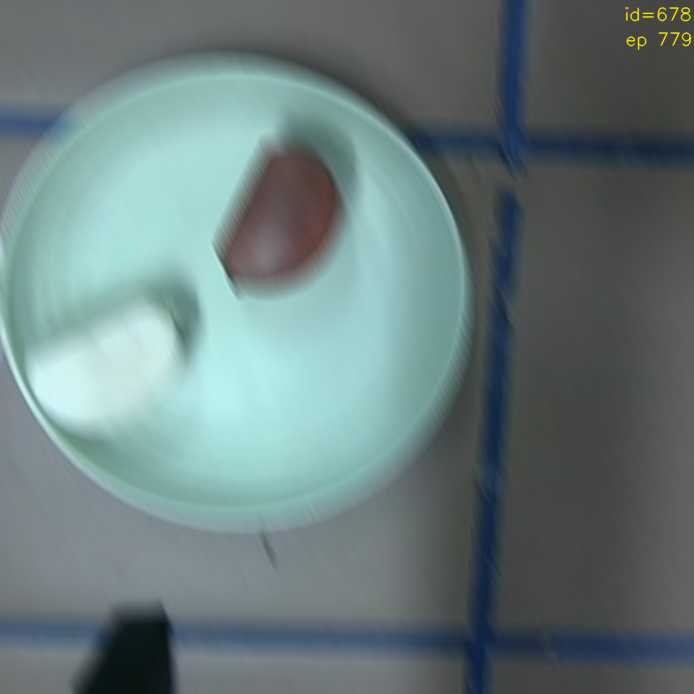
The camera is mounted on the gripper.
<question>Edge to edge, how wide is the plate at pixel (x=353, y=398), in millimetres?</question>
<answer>202</answer>
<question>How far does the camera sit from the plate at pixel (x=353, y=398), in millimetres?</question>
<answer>472</answer>
